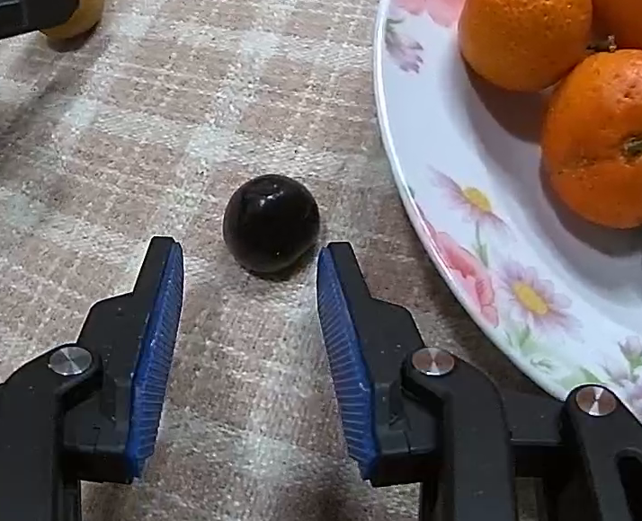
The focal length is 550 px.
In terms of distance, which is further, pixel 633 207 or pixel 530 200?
pixel 530 200

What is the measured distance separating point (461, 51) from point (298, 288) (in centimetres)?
7.3

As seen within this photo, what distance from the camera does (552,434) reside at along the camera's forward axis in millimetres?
80

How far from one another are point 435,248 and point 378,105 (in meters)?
0.035

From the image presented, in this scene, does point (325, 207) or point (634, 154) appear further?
point (325, 207)

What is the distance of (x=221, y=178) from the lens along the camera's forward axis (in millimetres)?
155

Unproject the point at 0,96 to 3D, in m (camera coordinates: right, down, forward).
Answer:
(-0.118, -0.056, 0.173)

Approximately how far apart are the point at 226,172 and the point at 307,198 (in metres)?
0.034

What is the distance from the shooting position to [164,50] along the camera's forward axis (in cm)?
17.3

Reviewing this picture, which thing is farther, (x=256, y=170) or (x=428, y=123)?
(x=256, y=170)

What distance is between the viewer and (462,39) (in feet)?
0.419

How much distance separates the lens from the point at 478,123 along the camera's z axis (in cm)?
13.3

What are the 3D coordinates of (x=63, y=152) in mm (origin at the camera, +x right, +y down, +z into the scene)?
(-83, -32, 162)

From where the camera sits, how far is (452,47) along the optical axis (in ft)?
0.439

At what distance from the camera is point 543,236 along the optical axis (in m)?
0.127

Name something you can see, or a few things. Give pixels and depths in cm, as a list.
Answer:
- floral plate (466, 269): 10.6 cm
- dark plum (270, 225): 13.0 cm

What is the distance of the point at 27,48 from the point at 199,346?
13.7 centimetres

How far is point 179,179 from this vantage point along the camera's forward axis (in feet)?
0.511
